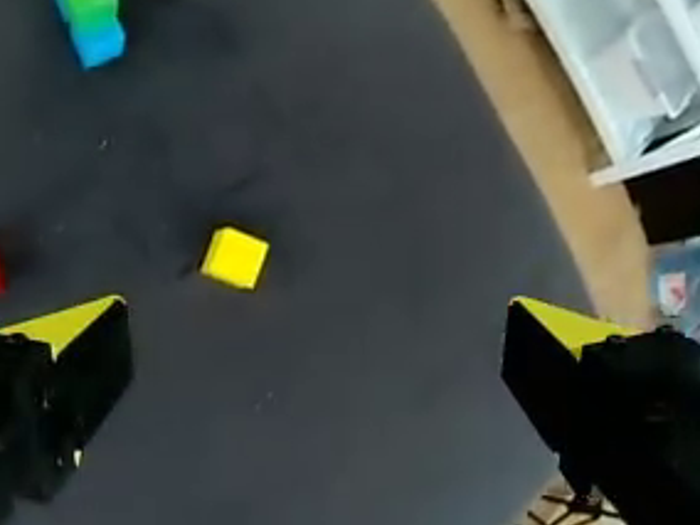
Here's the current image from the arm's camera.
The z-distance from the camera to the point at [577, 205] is 1.600 m.
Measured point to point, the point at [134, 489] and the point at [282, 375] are 0.136 m apart.
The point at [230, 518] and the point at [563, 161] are 1.545 m apart.
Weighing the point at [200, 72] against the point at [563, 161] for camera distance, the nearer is the point at [200, 72].
